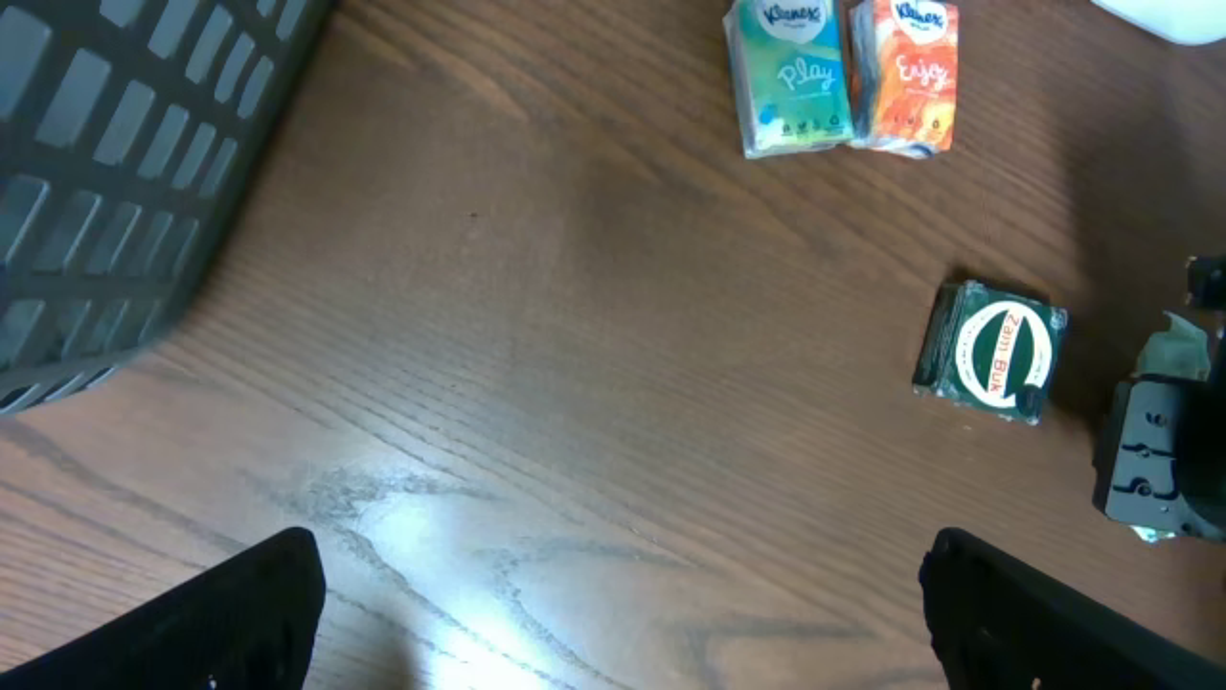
[request] When a scanner sweeps this picture from top to bottom, does it reach the printed packet @ (905,29) later than the dark green packet @ (985,367)?
A) yes
B) no
[reply] B
[request] If a horizontal line sweeps up the photo from its bottom edge, which would it touch first, the printed packet @ (905,29) or the dark green packet @ (985,367)?
A) the printed packet
B) the dark green packet
[reply] B
